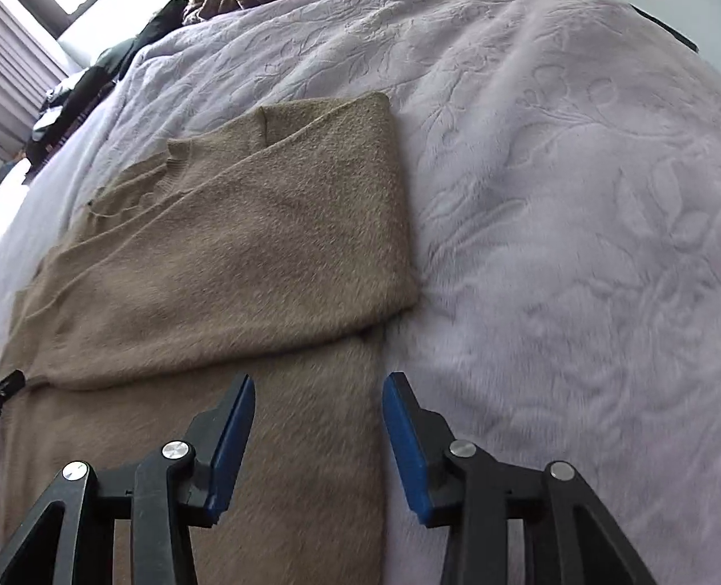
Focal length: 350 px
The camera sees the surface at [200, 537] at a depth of 4.5 in.
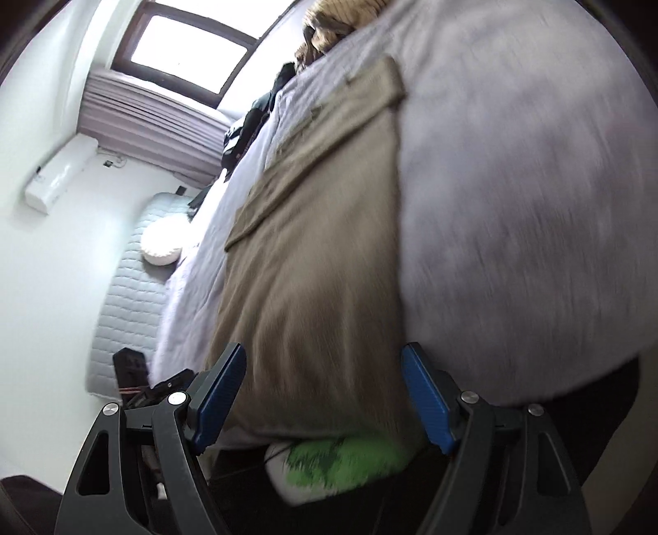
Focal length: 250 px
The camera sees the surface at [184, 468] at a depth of 1.7 in.
